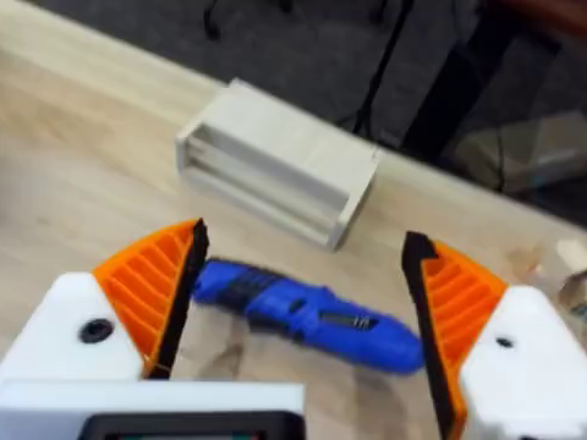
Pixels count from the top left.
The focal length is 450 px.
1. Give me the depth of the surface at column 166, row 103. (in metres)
The z-distance from the camera to the surface at column 166, row 103 is 0.522 m.
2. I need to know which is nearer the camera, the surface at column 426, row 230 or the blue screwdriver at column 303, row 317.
Measured from the camera, the closer of the surface at column 426, row 230 and the blue screwdriver at column 303, row 317 is the blue screwdriver at column 303, row 317.
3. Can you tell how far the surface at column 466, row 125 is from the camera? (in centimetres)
In camera coordinates, the surface at column 466, row 125 has a depth of 202.3 cm.
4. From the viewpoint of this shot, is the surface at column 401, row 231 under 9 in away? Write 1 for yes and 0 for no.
0
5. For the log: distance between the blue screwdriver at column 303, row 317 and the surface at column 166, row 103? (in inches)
The distance from the blue screwdriver at column 303, row 317 to the surface at column 166, row 103 is 12.2 in.
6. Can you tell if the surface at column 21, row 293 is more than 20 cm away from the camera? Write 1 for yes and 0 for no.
1
